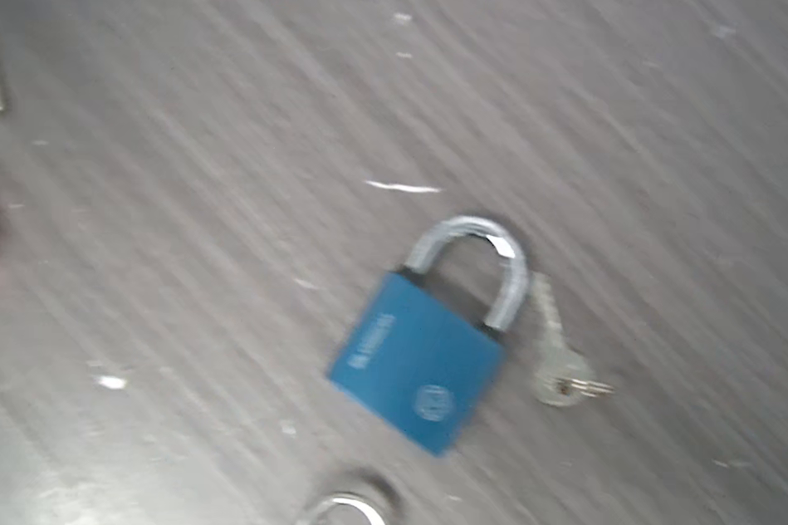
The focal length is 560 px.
Operator: Is a gripper opening of 6.2 centimetres wide enough to fit around the blue padlock @ (415, 365)?
Options: Yes | No
Robot: Yes
Operator: where is the blue padlock @ (415, 365) relative to the steel shackle @ (354, 500) in camera left/right, up/down, forward/back terms?
Options: right: 2 centimetres; up: 4 centimetres; back: 0 centimetres | right: 2 centimetres; down: 4 centimetres; back: 0 centimetres
Robot: right: 2 centimetres; up: 4 centimetres; back: 0 centimetres
